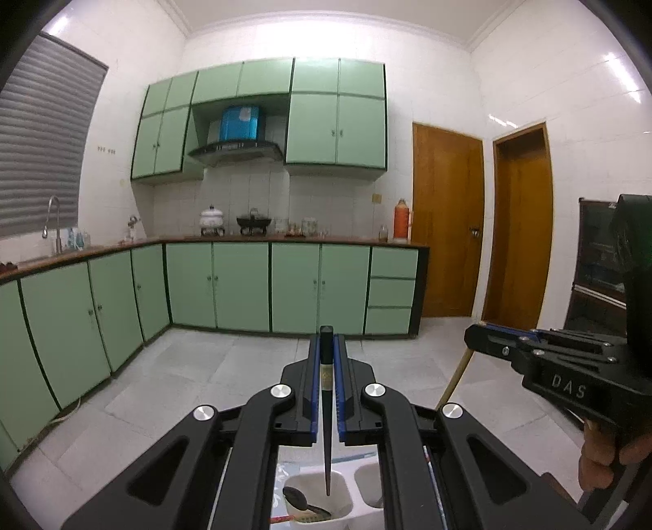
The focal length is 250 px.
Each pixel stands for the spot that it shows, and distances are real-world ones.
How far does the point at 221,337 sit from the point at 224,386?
666 millimetres

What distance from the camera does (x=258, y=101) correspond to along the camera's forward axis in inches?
67.66

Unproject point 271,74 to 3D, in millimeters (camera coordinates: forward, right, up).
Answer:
(1561, -457, 1711)

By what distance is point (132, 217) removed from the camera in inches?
68.75

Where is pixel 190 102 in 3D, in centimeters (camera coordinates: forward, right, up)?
(158.4, -120.5, 155.9)

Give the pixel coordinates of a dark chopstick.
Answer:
(326, 428)

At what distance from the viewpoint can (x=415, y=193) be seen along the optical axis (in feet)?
7.384

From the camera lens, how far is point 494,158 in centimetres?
203.9

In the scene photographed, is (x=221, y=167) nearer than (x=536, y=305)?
No

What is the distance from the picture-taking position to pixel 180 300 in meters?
1.866

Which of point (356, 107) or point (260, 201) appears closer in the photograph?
point (356, 107)

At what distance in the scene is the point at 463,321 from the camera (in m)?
2.397

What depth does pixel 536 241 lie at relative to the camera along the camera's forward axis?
172.5cm

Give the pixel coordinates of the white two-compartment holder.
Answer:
(322, 495)

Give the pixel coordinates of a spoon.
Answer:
(300, 500)

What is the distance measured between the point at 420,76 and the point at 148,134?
2.888 metres

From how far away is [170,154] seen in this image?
169.0 centimetres

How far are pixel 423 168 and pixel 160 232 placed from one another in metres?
2.831

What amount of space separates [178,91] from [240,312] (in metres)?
2.173
